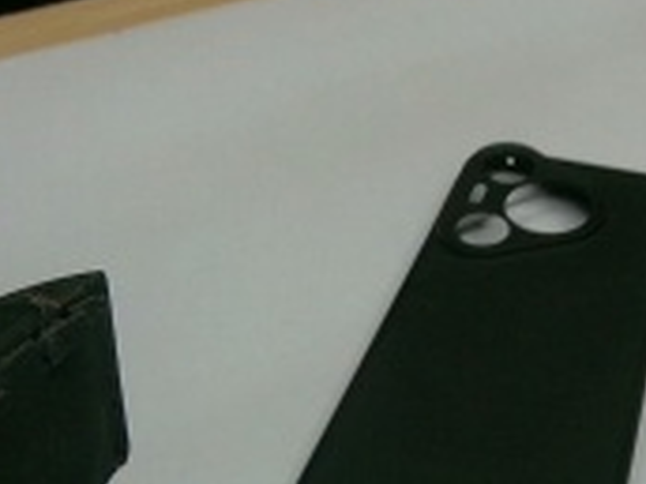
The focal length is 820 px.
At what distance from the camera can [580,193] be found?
27.5 centimetres

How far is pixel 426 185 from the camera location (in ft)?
0.990

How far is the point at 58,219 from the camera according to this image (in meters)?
0.310

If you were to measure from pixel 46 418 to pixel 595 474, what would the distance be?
0.491 ft

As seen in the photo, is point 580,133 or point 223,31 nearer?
point 580,133

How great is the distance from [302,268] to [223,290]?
26 millimetres

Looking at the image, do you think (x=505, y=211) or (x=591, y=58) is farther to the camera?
(x=591, y=58)

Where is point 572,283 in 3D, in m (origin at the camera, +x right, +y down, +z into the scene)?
(0.076, 0.012, 0.239)

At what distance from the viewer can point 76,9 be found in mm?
491

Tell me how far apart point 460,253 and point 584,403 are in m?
0.068

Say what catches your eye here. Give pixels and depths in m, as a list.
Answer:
- case (497, 373): 0.217 m

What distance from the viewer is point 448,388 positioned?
0.216 meters

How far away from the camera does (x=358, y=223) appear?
0.951 ft

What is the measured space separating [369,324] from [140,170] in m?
0.124

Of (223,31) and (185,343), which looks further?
(223,31)

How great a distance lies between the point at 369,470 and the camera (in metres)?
0.200

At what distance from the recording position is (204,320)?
0.860 ft

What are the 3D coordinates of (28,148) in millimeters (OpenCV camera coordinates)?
(-116, -37, 349)
